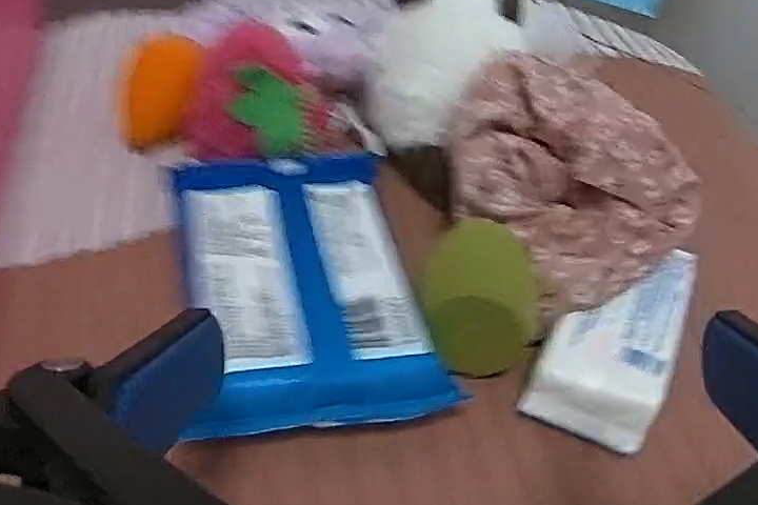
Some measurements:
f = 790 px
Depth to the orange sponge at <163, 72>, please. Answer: 31 cm
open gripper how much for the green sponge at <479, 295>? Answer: 4 cm
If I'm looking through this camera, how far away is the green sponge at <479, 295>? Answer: 24 cm
